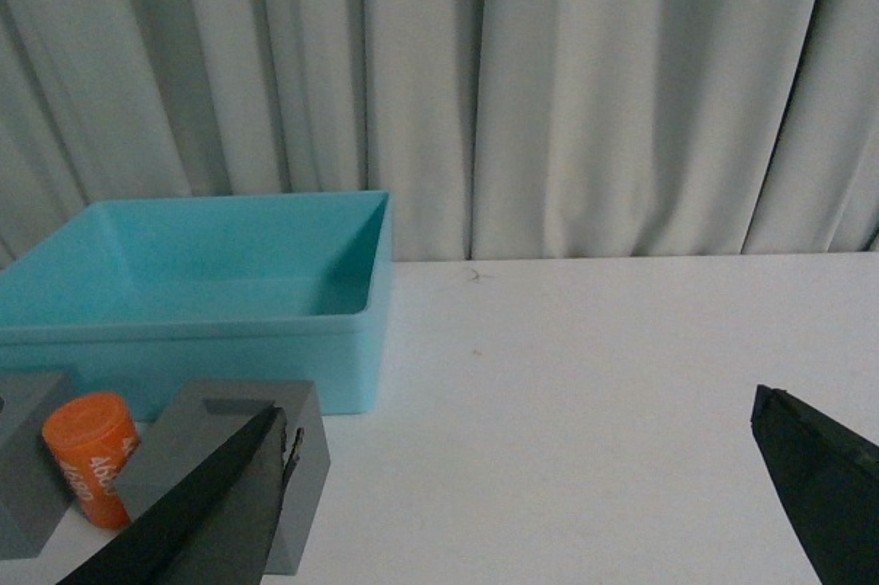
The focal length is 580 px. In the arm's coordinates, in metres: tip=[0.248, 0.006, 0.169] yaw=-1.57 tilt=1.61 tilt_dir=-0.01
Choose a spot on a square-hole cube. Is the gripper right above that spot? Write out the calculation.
Square-hole cube: at (191, 446)
Where the gripper would land: below the picture
Error right in the picture ≈ -0.166 m
Error up in the picture ≈ 0.178 m
Picture right, in the arm's axes = (cos(yaw), sin(yaw)) = (cos(-1.57), sin(-1.57)) = (0.001, -1.000)
Picture up, in the arm's axes = (-sin(yaw), cos(yaw)) = (1.000, 0.001)
Move = error right × picture right + error up × picture up = -0.166 × (0.001, -1.000) + 0.178 × (1.000, 0.001) = (0.178, 0.166) m
Goal = tip + move = (0.248, 0.006) + (0.178, 0.166) = (0.426, 0.172) m
Distance to move = √(0.178² + 0.166²) = 0.243 m
Lined up (within 0.02 m)? 0.243 ≥ 0.02, so no
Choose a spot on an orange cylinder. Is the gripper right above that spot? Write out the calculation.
Orange cylinder: at (93, 457)
Where the gripper would land: below the picture
Error right in the picture ≈ -0.233 m
Error up in the picture ≈ 0.185 m
Picture right, in the arm's axes = (cos(yaw), sin(yaw)) = (cos(-1.57), sin(-1.57)) = (0.001, -1.000)
Picture up, in the arm's axes = (-sin(yaw), cos(yaw)) = (1.000, 0.001)
Move = error right × picture right + error up × picture up = -0.233 × (0.001, -1.000) + 0.185 × (1.000, 0.001) = (0.185, 0.233) m
Goal = tip + move = (0.248, 0.006) + (0.185, 0.233) = (0.433, 0.239) m
Distance to move = √(0.185² + 0.233²) = 0.298 m
Lined up (within 0.02 m)? 0.298 ≥ 0.02, so no
